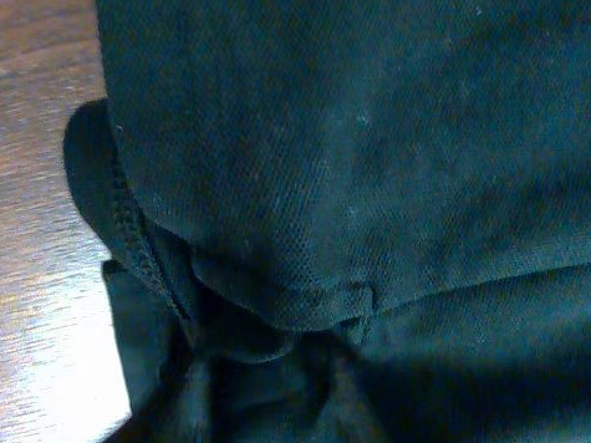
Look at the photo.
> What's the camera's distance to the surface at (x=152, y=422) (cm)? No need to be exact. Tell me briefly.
Around 6 cm.
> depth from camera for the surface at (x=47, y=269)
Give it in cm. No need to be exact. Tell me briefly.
Roughly 12 cm.
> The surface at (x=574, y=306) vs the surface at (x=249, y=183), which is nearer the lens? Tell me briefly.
It looks like the surface at (x=249, y=183) is nearer.
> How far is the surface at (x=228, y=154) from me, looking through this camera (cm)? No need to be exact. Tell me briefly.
I'd say 8 cm.
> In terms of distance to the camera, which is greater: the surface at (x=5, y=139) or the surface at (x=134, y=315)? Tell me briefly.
Farther: the surface at (x=134, y=315)
